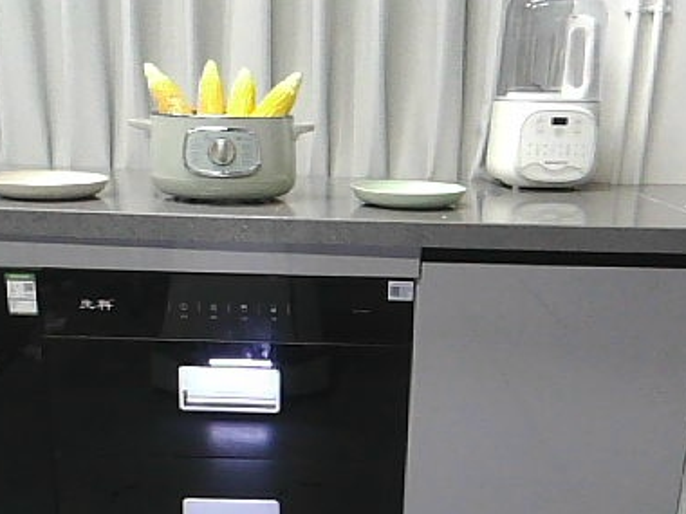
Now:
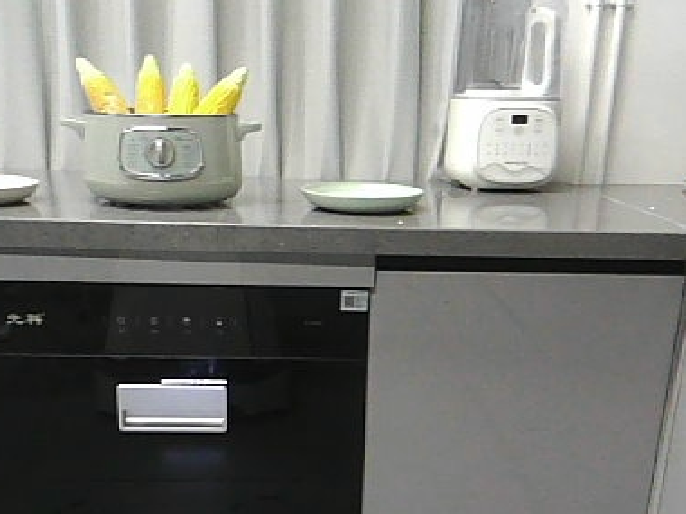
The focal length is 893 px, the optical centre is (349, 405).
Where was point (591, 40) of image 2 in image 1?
[630, 45]
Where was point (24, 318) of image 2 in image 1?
[95, 303]
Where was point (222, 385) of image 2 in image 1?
[275, 368]
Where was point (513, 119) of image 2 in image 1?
[553, 121]
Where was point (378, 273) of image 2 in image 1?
[422, 264]
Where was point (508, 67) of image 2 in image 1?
[548, 71]
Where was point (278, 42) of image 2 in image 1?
[330, 47]
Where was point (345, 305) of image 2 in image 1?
[392, 295]
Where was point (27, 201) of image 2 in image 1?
[97, 195]
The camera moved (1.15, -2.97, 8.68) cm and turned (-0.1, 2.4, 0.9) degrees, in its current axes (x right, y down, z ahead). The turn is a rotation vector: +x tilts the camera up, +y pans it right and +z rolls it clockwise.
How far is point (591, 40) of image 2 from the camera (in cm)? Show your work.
Match in image 1: (630, 45)
Lens distortion: small
Without the rotation = (630, 45) rotated by (0.1, -2.4, -0.9) degrees = (584, 43)
Shift in x = 584 − 591 = -7 px, too small to triangulate
Depth by eye ≈ 176.4 cm
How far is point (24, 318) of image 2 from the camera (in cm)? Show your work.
Match in image 1: (95, 303)
Lens distortion: small
Without the rotation = (95, 303) rotated by (0.1, -2.4, -0.9) degrees = (52, 304)
Shift in x = 52 − 24 = 28 px
Pixels from centre = 52 − 349 = -297 px
Depth = (focal length × move right − pixels from centre × move ahead) / shift = (893 × 1.15 − (-297) × 8.68) / 28 = (1026.95 − (-2577.96)) / 28 = 3604.91 / 28 = 128.7 cm
